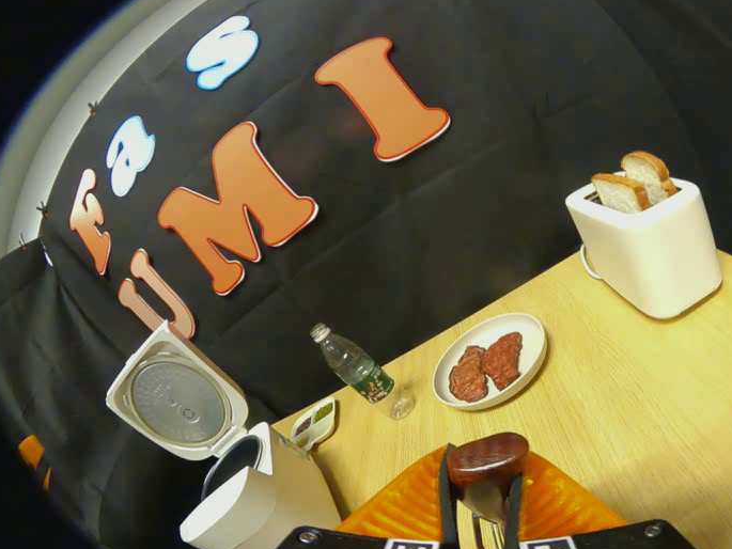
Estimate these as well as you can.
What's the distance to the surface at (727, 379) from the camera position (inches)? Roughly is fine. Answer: 6 inches.
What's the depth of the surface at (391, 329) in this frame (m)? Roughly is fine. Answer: Looks like 0.77 meters.
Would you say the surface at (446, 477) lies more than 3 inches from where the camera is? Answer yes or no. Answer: yes
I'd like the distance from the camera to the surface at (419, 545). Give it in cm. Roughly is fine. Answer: Estimated at 6 centimeters.
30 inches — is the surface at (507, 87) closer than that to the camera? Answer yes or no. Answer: yes
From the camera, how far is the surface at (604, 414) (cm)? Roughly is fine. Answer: I'd estimate 25 centimeters.
